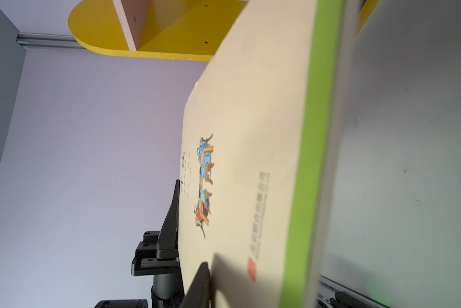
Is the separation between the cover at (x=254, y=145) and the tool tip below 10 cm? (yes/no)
yes
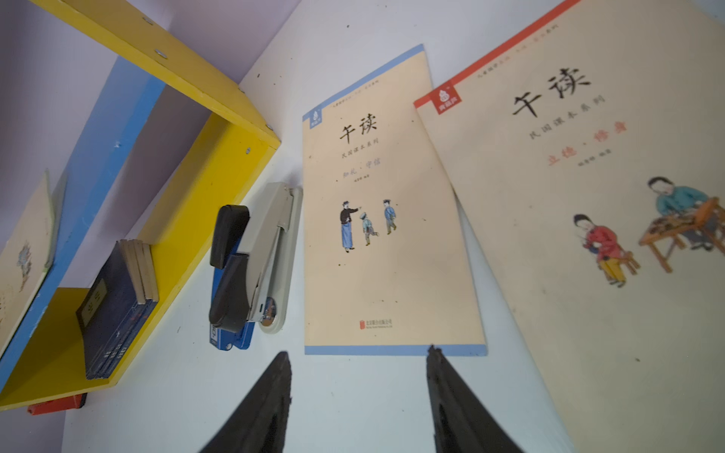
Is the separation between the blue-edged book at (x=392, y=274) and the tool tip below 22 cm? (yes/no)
yes
